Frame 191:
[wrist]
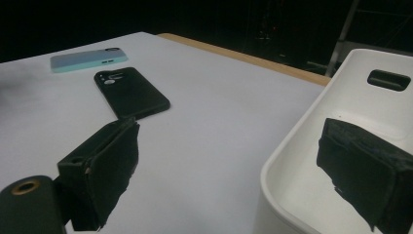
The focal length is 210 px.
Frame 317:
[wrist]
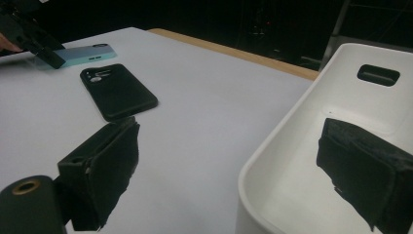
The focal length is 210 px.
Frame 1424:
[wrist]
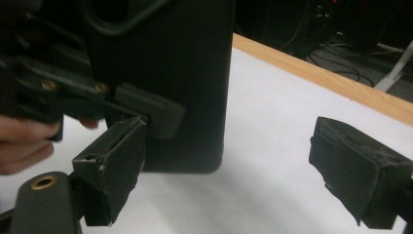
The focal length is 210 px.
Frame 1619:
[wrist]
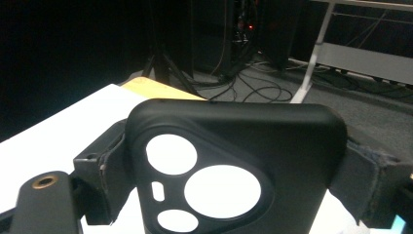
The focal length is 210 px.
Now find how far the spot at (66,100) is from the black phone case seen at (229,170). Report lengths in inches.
That's roughly 52.1 inches.
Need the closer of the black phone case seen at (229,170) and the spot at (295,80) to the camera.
The black phone case seen at (229,170) is the nearer one.
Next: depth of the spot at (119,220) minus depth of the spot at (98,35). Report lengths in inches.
Depth difference is -35.3 inches.
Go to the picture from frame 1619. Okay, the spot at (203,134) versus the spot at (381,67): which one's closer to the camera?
The spot at (203,134), by the look of it.
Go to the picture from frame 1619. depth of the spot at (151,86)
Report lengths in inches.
Estimated at 23.5 inches.
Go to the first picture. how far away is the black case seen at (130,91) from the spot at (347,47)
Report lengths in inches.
About 63.3 inches apart.
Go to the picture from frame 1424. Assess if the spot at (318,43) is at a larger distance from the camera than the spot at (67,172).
Yes.
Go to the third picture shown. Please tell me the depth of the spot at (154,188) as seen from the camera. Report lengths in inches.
10.0 inches.
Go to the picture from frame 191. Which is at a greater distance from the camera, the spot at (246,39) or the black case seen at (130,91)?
The spot at (246,39) sits farther back.
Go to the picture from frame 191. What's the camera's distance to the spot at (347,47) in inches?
The depth is 56.8 inches.
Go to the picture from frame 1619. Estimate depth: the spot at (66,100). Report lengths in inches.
Roughly 45.2 inches.
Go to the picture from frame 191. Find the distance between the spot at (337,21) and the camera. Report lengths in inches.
Estimated at 56.2 inches.
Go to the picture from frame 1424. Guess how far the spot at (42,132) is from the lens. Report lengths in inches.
It's 4.3 inches away.
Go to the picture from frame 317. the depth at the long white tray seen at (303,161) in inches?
It's 9.0 inches away.
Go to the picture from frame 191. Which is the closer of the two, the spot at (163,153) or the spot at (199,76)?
Pretty sure it's the spot at (163,153).
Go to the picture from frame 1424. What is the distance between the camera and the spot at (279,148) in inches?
The camera is 11.4 inches from the spot at (279,148).
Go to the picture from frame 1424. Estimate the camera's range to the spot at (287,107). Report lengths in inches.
I'd say 13.7 inches.
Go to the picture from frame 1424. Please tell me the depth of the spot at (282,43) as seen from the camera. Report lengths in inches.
The camera is 59.1 inches from the spot at (282,43).
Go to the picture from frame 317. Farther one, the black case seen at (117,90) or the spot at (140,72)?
I think the spot at (140,72).
